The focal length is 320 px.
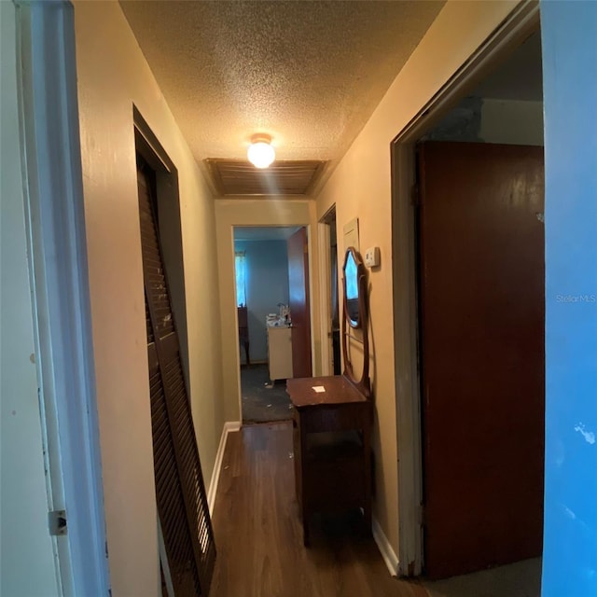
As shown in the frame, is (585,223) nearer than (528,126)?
Yes

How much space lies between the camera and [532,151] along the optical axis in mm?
1445

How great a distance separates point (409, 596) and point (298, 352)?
2389mm

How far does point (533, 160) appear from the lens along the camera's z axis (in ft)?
4.78

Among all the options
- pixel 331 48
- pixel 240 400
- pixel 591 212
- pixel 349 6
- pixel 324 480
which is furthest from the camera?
pixel 240 400

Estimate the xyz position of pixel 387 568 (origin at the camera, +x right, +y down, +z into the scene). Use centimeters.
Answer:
(44, 134, 157)

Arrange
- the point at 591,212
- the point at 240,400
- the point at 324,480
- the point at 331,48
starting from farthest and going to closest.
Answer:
1. the point at 240,400
2. the point at 324,480
3. the point at 331,48
4. the point at 591,212

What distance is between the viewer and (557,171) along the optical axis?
1.91ft

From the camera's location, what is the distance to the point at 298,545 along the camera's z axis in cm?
174

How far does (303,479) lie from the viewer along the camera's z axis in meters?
1.73

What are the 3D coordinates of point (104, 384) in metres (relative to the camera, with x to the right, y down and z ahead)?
(-0.45, 0.20, 0.73)

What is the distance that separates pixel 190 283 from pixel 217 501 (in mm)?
1481

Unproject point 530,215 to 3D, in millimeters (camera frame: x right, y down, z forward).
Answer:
(1074, -383, 1460)

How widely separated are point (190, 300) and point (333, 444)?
4.01 feet

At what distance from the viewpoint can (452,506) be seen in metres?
1.49

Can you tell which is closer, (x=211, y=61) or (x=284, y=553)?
(x=211, y=61)

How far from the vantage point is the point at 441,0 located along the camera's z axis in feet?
3.22

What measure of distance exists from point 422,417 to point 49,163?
1.61 meters

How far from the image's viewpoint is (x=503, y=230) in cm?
145

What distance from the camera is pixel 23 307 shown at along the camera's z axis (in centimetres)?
60

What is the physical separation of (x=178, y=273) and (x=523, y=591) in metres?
2.20

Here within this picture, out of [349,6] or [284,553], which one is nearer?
[349,6]

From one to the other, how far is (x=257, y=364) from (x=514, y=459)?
454cm
